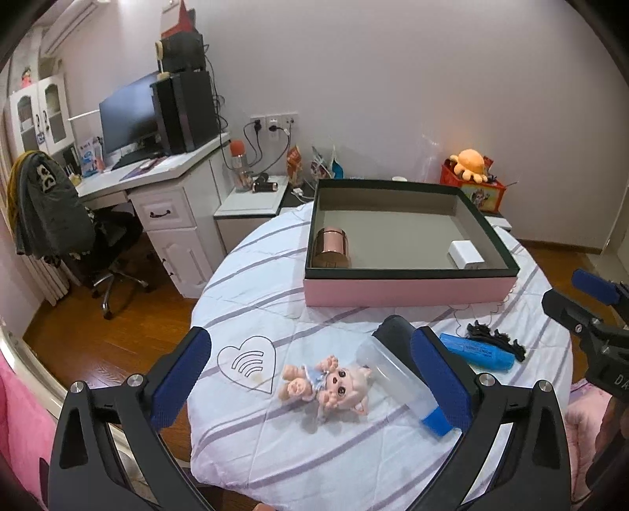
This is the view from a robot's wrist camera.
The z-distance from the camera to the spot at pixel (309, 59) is 85.6 cm.
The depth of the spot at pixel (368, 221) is 40.9 cm.
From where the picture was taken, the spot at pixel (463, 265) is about 29.2 cm away.
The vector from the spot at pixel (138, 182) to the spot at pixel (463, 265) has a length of 105.5 cm.
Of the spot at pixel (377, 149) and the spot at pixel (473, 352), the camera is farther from the spot at pixel (377, 149).
